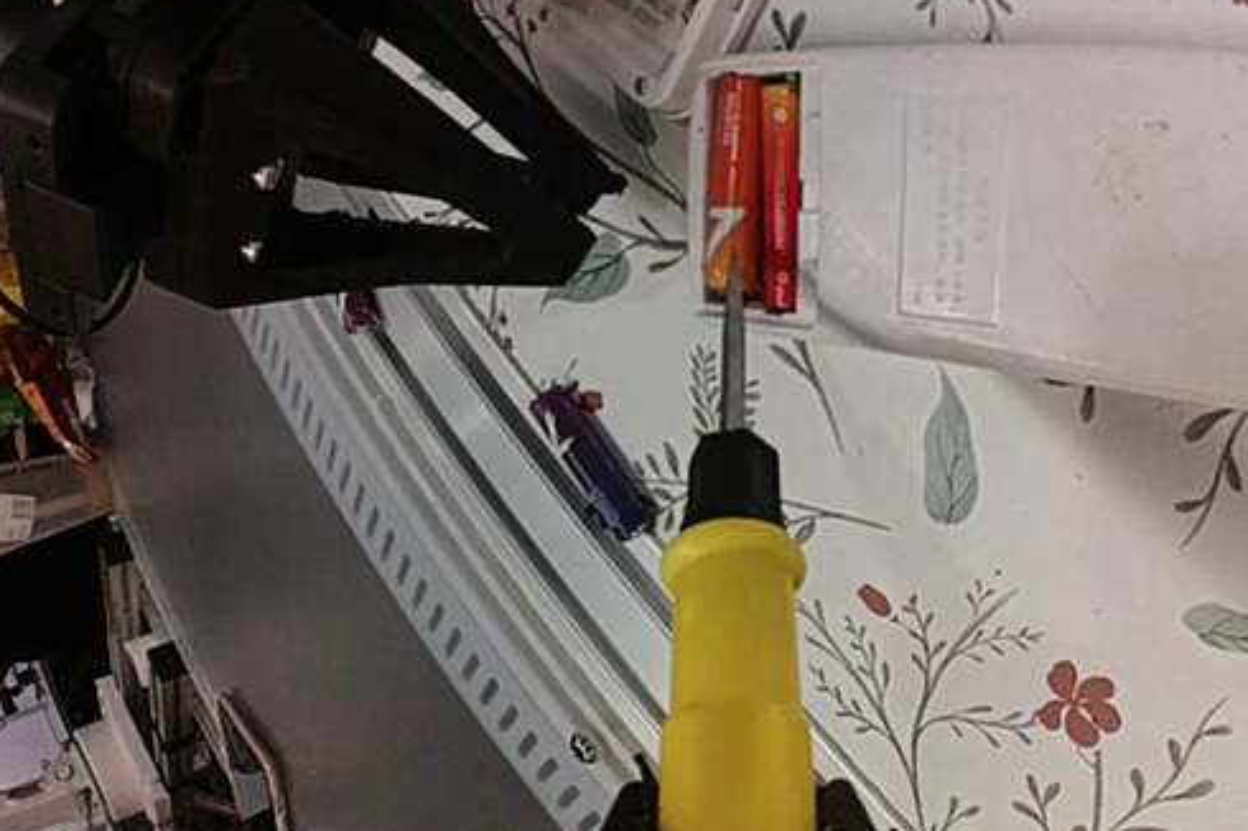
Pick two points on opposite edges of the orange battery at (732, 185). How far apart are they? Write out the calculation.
Physical size ~ 3.7 cm
Edges: (732, 75), (732, 266)
Apparent size = 266 - 75 = 191 px
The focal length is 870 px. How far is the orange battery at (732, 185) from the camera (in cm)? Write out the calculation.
Distance = focal length * physical size / apparent size = 870 * 3.7 / 191 = 16.9 cm
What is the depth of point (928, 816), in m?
0.181
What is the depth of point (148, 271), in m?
0.154
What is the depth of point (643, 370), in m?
0.207
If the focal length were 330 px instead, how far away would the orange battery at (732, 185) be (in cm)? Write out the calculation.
Distance = focal length * physical size / apparent size = 330 * 3.7 / 191 = 6.4 cm
